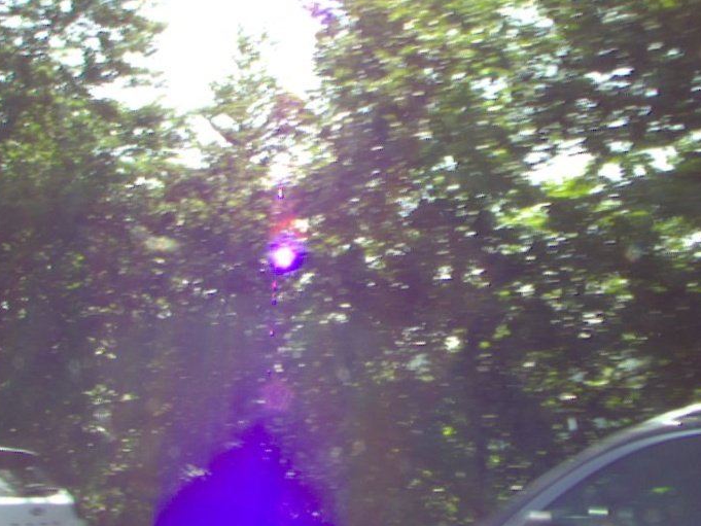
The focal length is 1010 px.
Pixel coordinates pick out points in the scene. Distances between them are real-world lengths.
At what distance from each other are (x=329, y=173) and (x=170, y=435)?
435 cm

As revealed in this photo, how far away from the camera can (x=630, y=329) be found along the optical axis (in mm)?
7117

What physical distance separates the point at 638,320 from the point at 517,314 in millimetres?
1300

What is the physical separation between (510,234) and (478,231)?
0.90 ft

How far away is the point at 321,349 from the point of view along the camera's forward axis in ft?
31.4

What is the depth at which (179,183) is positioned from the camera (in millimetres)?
10288

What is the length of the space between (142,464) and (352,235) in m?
3.11

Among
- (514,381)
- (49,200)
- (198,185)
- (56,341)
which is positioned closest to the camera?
(514,381)

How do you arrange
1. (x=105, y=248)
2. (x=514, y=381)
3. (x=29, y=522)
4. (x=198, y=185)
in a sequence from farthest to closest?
(x=105, y=248), (x=198, y=185), (x=514, y=381), (x=29, y=522)

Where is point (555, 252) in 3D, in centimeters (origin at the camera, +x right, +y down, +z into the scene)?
(147, -6, 764)

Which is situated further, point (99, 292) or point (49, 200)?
point (99, 292)

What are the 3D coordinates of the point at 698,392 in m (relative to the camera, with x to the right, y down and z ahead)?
(3.23, 1.19, 9.76)

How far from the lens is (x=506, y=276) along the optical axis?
291 inches

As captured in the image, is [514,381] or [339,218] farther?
[339,218]

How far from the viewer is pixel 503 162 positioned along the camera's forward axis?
6887mm

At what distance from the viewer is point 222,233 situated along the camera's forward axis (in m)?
10.7

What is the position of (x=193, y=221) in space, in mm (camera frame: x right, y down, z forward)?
(-1749, -435, 11148)

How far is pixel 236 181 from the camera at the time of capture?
10.5m

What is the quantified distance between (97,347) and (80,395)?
6.60 feet

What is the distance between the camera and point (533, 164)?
765 cm

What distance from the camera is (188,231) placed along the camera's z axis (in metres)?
11.4

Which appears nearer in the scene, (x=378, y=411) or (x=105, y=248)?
(x=378, y=411)

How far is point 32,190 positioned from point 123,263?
1.11 metres
